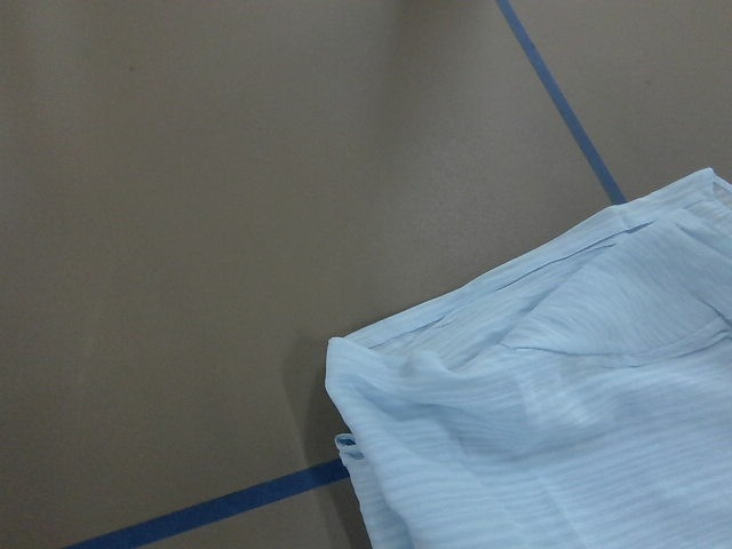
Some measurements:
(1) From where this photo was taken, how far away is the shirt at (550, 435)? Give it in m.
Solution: About 0.261 m
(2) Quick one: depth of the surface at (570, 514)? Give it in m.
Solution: About 0.255 m
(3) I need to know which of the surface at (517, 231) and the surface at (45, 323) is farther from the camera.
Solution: The surface at (517, 231)
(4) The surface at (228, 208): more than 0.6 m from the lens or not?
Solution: No
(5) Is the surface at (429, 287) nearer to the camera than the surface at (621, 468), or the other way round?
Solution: The surface at (621, 468)
